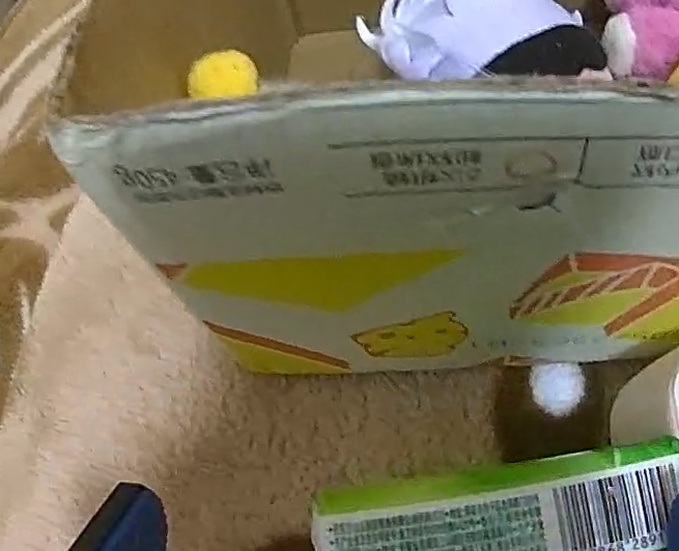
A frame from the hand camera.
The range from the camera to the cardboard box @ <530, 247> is 11 cm.
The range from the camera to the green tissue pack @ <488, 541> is 11 cm.
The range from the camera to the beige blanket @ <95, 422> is 19 cm.
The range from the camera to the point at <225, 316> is 14 cm.
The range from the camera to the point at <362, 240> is 11 cm.
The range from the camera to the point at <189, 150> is 9 cm.
